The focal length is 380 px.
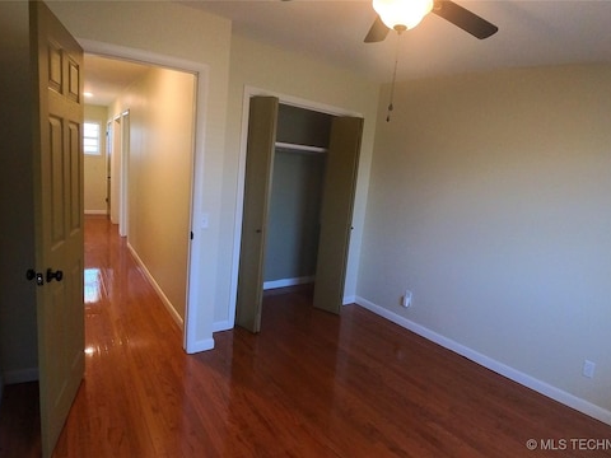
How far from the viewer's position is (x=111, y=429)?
6.84 ft

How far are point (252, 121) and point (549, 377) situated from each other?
3056mm

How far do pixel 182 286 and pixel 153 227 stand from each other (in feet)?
4.43

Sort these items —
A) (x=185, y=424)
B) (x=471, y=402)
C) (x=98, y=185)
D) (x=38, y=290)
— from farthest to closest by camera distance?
1. (x=98, y=185)
2. (x=471, y=402)
3. (x=185, y=424)
4. (x=38, y=290)

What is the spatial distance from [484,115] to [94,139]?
315 inches

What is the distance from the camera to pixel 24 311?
2.35 m

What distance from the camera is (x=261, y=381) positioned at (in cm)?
265

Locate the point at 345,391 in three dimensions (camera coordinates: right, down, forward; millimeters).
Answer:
(281, 1130, 2631)

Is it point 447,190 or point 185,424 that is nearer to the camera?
point 185,424

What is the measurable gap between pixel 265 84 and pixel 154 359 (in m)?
2.33

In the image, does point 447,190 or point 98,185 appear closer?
point 447,190

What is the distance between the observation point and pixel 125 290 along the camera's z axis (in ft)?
13.7

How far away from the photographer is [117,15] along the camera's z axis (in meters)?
2.27

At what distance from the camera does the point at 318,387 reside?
2643 mm

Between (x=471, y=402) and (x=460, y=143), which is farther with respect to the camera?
(x=460, y=143)

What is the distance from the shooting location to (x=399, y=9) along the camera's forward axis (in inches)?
58.1

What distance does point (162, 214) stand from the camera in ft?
13.0

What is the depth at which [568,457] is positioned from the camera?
7.17 ft

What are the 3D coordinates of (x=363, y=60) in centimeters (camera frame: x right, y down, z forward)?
(49, -143, 321)

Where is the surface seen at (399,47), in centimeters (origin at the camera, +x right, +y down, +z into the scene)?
(69, -133, 277)

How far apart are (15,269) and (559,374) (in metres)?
3.70

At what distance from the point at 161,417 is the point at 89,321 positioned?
1566 mm

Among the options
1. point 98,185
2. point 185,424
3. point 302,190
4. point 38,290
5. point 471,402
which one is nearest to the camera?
point 38,290
